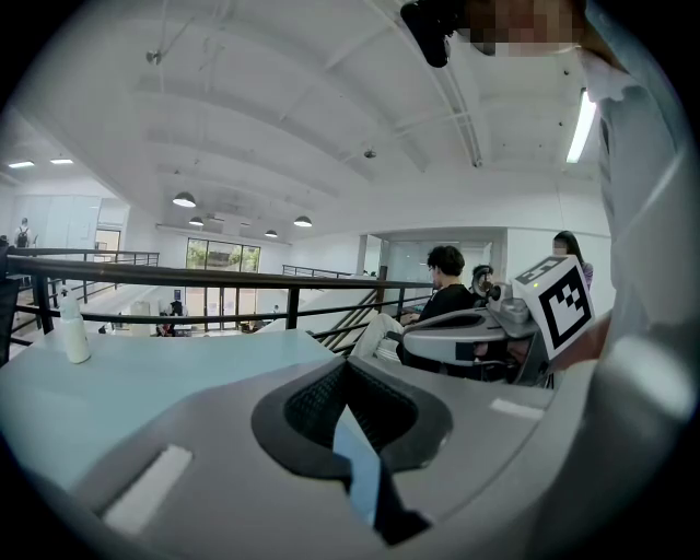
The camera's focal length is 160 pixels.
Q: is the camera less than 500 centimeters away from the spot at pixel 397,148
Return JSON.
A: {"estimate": true}
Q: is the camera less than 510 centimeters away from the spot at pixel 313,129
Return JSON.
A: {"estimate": true}
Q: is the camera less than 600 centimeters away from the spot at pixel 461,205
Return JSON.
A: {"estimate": true}
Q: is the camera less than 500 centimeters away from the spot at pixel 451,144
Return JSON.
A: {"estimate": true}
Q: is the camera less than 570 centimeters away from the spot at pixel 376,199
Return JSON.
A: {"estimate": true}
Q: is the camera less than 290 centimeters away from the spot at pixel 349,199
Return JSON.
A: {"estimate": false}
